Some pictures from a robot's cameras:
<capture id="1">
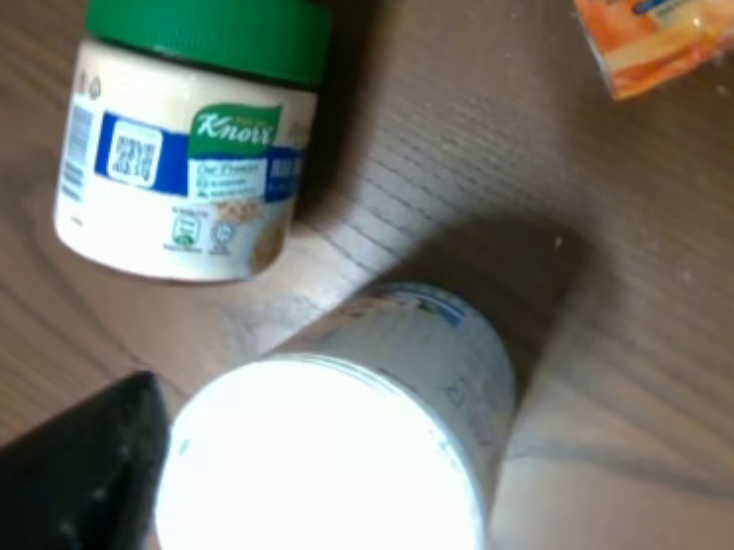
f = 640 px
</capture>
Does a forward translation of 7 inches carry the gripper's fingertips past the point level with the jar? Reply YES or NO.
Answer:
YES.
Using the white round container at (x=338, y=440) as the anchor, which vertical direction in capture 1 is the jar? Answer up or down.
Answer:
Up.
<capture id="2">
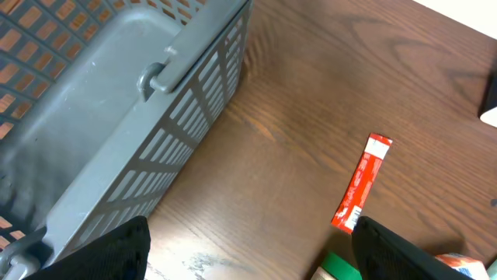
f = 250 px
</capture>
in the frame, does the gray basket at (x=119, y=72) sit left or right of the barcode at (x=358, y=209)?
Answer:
Left.
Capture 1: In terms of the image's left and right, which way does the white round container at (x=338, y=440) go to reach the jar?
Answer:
Left.
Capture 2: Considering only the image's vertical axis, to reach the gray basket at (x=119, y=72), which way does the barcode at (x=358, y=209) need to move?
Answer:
Up.
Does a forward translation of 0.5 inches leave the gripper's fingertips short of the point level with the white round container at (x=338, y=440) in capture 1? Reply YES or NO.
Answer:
YES.
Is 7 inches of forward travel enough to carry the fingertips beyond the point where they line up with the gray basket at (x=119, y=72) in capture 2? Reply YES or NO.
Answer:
NO.
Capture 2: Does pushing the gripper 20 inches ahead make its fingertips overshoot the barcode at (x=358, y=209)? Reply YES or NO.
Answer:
YES.
